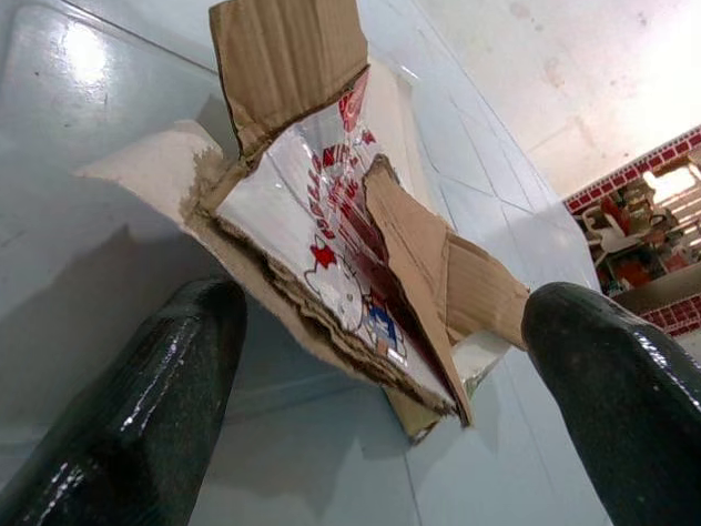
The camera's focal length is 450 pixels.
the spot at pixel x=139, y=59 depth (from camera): 12.4cm
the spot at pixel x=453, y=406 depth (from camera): 11.8cm
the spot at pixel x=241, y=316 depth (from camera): 9.0cm
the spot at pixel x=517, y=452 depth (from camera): 16.6cm
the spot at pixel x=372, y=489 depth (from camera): 10.8cm
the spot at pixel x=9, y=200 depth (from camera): 8.1cm
